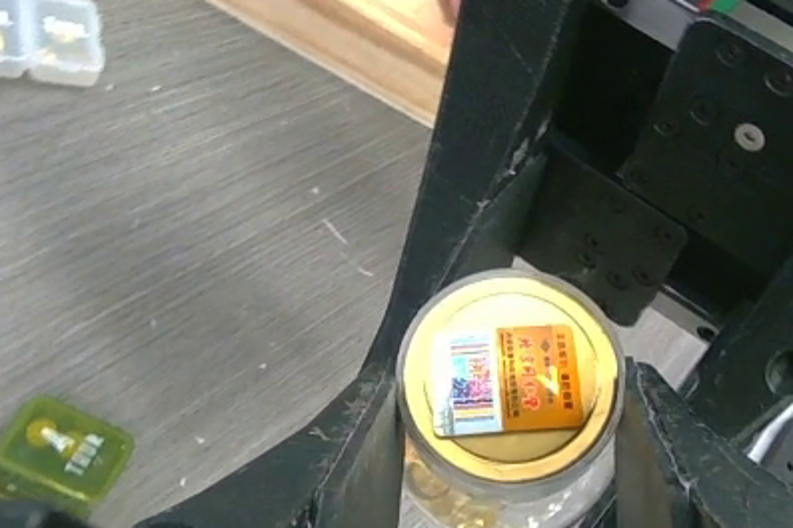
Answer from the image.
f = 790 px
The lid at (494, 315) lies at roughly 14 centimetres from the camera.
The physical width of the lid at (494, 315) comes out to 4 centimetres.
